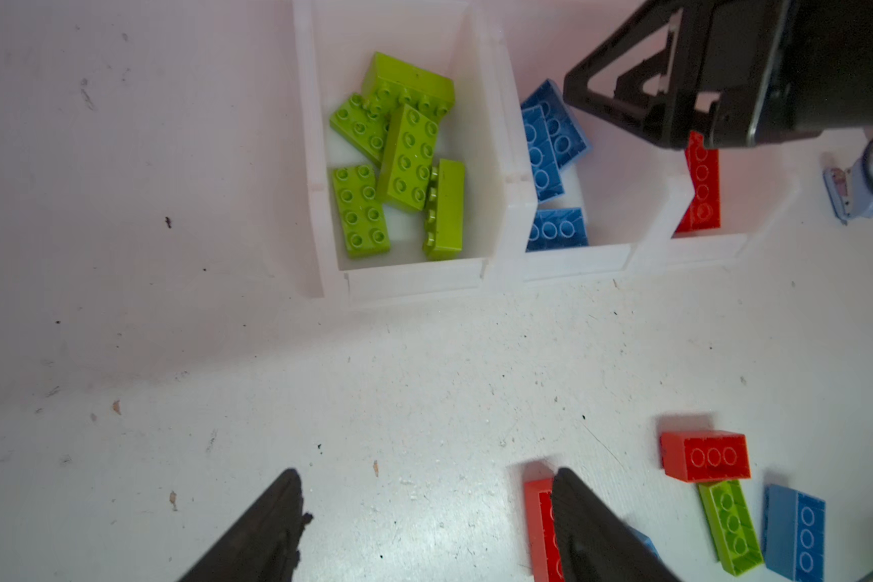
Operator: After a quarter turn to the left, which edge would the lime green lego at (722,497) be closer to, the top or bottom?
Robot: top
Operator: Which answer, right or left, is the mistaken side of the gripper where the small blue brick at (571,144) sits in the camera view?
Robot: left
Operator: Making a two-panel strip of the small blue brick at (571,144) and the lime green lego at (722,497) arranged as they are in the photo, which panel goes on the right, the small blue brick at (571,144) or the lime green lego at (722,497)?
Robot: the lime green lego
